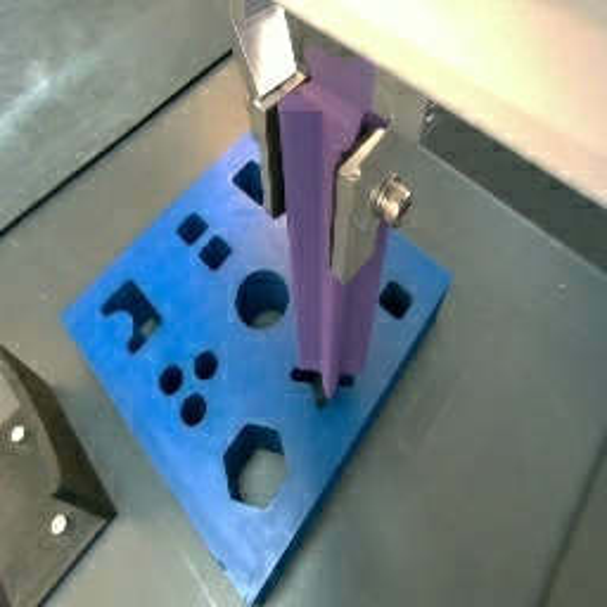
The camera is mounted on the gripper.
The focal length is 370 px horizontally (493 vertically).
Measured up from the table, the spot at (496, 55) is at 253 mm.
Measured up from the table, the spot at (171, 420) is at 49 mm.
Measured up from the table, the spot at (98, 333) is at 48 mm.
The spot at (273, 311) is 0 mm above the table.
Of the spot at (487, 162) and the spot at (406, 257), the spot at (406, 257) is higher.
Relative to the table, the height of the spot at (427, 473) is 0 mm.
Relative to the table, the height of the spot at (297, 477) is 48 mm.
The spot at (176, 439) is 49 mm above the table.
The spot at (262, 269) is 48 mm above the table.
